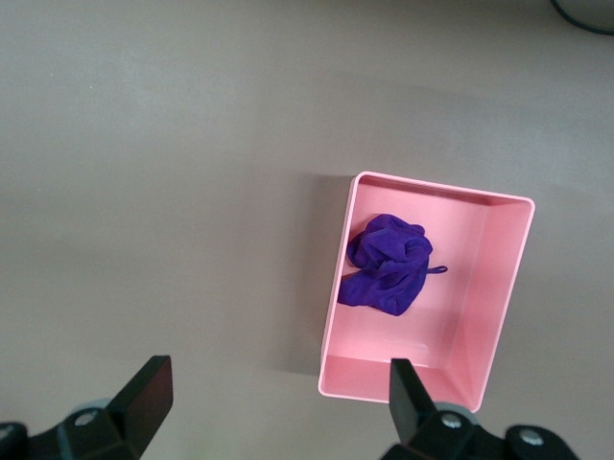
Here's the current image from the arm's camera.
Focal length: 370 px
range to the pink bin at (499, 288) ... 0.529 metres
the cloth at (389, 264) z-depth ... 0.541 metres
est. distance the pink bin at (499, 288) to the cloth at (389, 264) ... 0.161 metres
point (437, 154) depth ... 0.567 metres
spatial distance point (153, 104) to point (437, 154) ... 0.433 metres
